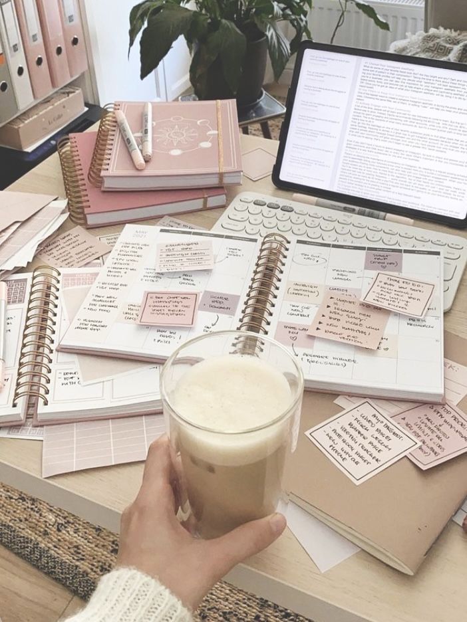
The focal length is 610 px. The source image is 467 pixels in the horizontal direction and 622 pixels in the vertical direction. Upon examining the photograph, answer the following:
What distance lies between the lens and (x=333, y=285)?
74 cm

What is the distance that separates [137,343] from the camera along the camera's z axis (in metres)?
0.68

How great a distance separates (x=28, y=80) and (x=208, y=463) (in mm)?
1487

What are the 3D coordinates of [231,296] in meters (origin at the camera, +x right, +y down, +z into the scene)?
(0.00, -0.02, 0.73)

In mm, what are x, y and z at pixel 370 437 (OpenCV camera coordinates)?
(134, 123, 595)

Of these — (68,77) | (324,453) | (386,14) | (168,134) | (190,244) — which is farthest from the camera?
(386,14)

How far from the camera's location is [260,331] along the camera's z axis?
27.1 inches

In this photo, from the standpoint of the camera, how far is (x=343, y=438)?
1.95 feet

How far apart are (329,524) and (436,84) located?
62cm

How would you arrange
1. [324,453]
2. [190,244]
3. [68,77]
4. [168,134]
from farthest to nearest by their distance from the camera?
[68,77], [168,134], [190,244], [324,453]

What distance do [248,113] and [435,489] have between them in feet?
3.76

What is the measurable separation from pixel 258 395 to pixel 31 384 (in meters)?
0.29

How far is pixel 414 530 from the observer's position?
20.6 inches

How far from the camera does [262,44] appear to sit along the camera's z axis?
141 cm

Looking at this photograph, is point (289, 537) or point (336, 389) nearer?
point (289, 537)

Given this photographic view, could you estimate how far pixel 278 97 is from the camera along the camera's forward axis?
2.77 metres

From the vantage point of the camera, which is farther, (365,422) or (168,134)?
(168,134)

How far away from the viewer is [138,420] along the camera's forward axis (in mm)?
628

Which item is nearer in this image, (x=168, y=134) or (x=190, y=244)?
(x=190, y=244)

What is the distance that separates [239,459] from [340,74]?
0.65 metres

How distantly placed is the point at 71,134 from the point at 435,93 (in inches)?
23.5

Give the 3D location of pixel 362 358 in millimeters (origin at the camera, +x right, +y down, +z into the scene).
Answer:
(138, 51, 651)

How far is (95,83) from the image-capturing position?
1979mm
